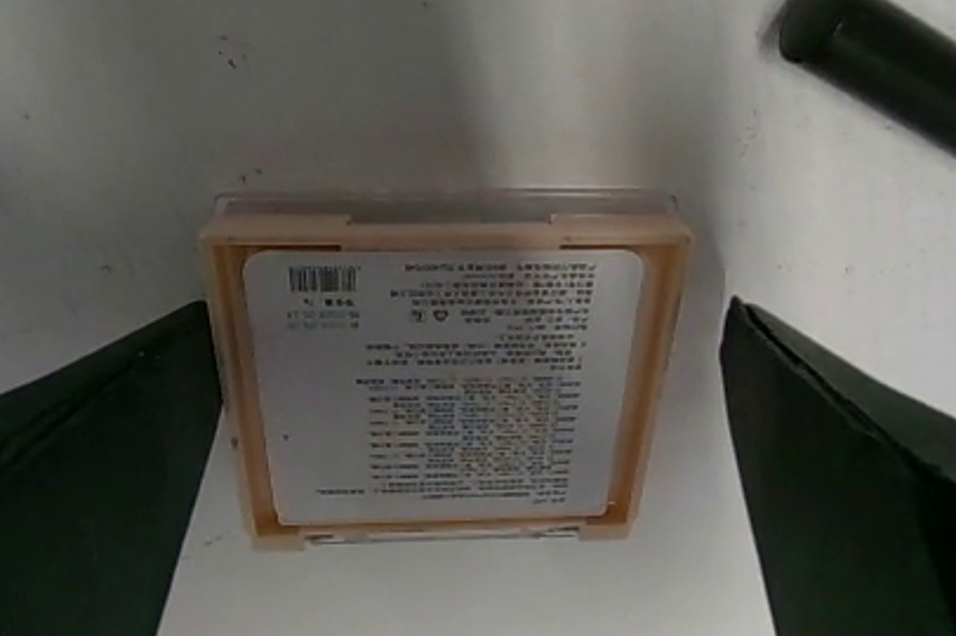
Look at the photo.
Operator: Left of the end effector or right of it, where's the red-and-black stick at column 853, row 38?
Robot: Right
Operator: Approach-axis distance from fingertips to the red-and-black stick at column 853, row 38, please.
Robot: ~13 mm
